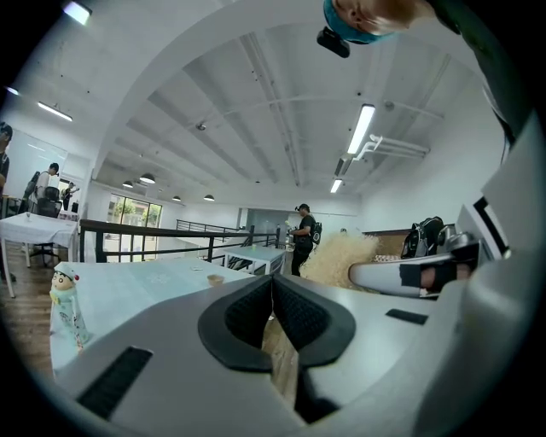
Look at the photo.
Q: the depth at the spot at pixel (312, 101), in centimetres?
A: It's 181.7 centimetres away.
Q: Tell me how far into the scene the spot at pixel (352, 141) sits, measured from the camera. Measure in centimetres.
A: About 192.2 centimetres.
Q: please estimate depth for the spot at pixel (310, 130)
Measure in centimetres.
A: Depth: 254.9 centimetres.
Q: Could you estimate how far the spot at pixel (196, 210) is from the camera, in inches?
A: The camera is 258.7 inches from the spot at pixel (196, 210).
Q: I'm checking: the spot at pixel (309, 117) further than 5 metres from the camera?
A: Nope.
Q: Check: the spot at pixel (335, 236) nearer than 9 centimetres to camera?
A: Nope.
